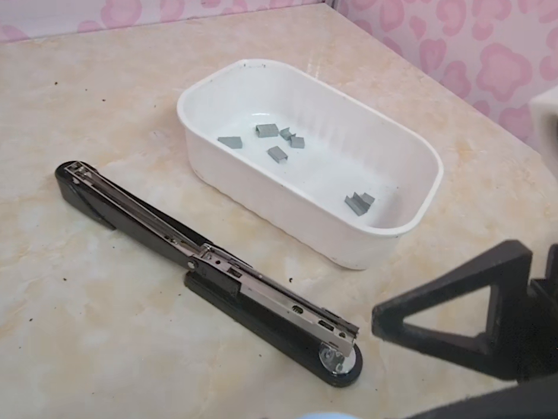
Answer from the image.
(1) What's the depth to the staples at 265,129?
Solution: 465 millimetres
(2) Distance of the white tray at 313,230 from the lens?
Solution: 346 millimetres
(3) How far is the black stapler at 203,256 from me, looking through this camera?
Solution: 319 millimetres
(4) what is distance of the surface at 18,333 to the camera
Solution: 289 millimetres
(5) From this vantage point, how far off is the surface at 133,60?
Solution: 532 millimetres
